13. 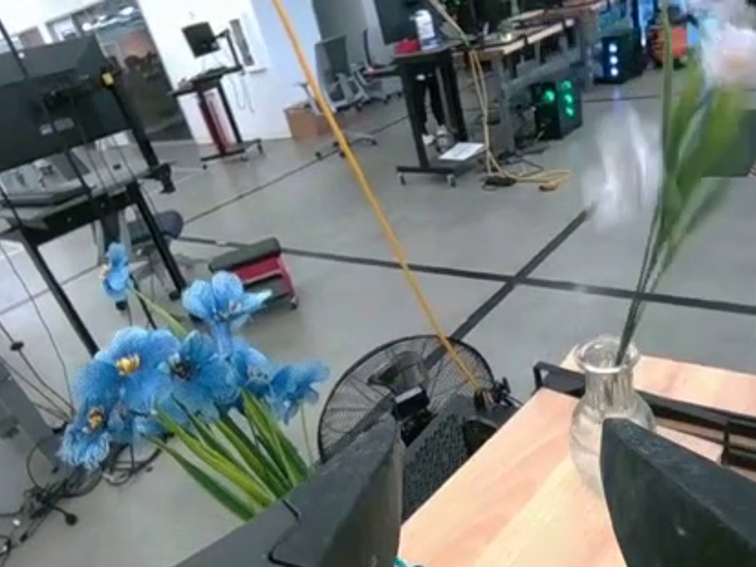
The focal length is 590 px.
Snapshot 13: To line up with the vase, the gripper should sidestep right.
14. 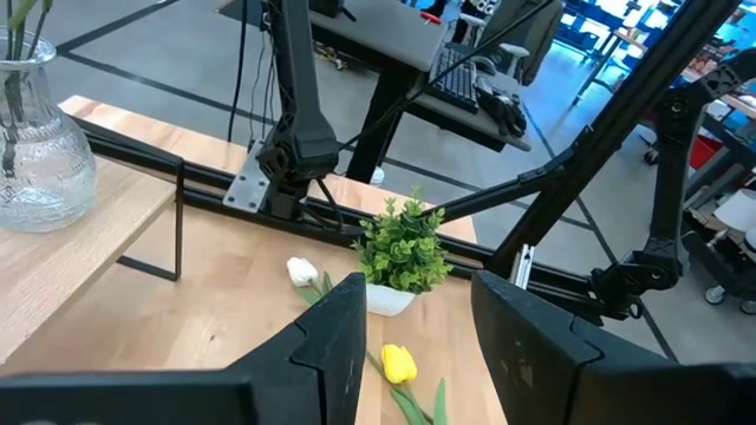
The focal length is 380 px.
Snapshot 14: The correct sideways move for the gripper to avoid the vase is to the right.
